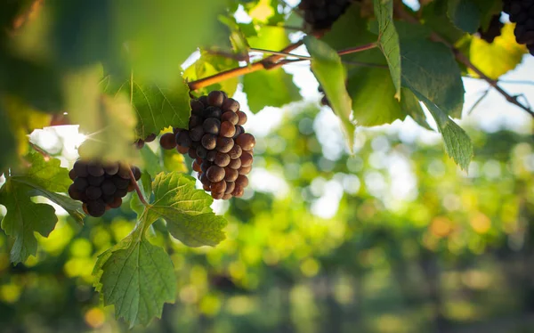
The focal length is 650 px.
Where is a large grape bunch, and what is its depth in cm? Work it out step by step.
Pixel: (216, 144)
Opposite edges: (202, 96), (231, 197)
Span in the image = √((231 − 202)² + (197 − 96)²) = 105 px
Actual span ≈ 11.0 cm
Distance from the camera = focal length × actual span ÷ span in the image = 650 × 11.0 ÷ 105 = 68.1 cm
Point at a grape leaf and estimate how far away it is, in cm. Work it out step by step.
Pixel: (332, 82)
Opposite edges: (312, 36), (351, 150)
Span in the image = √((351 − 312)² + (150 − 36)²) = 120 px
Actual span ≈ 10.4 cm
Distance from the camera = focal length × actual span ÷ span in the image = 650 × 10.4 ÷ 120 = 56.3 cm
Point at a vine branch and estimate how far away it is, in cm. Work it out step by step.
Pixel: (268, 63)
Opposite edges: (188, 83), (375, 44)
Span in the image = √((375 − 188)² + (83 − 44)²) = 191 px
Actual span ≈ 21.1 cm
Distance from the camera = focal length × actual span ÷ span in the image = 650 × 21.1 ÷ 191 = 71.8 cm
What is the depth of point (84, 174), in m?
0.696
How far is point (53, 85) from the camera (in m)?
0.416
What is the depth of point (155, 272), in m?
0.727
